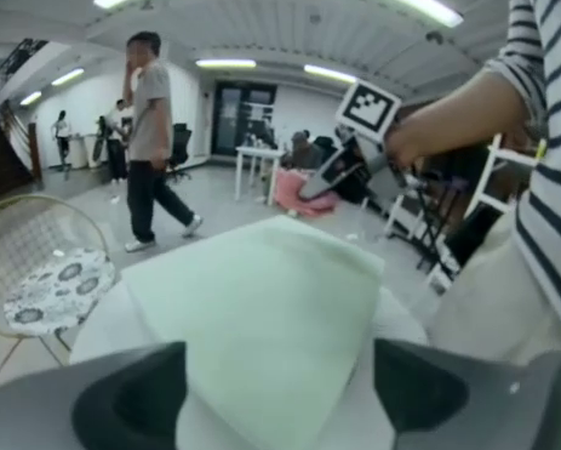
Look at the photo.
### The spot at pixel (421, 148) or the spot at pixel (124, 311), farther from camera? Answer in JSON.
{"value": "spot at pixel (421, 148)"}

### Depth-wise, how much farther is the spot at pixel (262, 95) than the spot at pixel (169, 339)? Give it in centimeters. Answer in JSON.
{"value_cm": 433.3}

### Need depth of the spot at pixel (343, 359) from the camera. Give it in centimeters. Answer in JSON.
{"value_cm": 11.6}

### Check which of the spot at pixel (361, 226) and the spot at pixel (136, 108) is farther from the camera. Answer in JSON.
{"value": "spot at pixel (361, 226)"}

